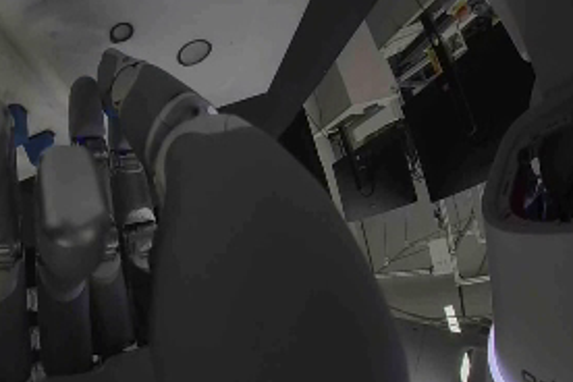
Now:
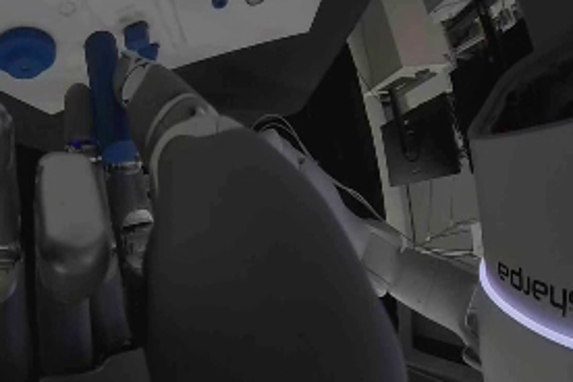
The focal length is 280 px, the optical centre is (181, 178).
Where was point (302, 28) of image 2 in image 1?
[258, 89]
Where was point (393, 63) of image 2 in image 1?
[343, 102]
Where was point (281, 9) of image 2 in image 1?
[231, 66]
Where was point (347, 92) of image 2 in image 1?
[297, 136]
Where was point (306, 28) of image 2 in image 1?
[263, 88]
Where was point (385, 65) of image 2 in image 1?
[334, 105]
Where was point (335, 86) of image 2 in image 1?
[284, 131]
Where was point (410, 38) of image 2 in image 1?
[357, 74]
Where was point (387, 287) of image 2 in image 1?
hidden
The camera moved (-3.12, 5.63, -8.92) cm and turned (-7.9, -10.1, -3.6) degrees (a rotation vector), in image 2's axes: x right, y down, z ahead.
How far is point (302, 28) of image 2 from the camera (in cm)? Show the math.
Same point in image 1: (258, 89)
Lens distortion: too large to triangulate
Depth ≈ 31.9 cm
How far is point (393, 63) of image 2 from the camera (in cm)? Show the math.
Same point in image 1: (343, 102)
Lens distortion: too large to triangulate
Depth ≈ 111.1 cm
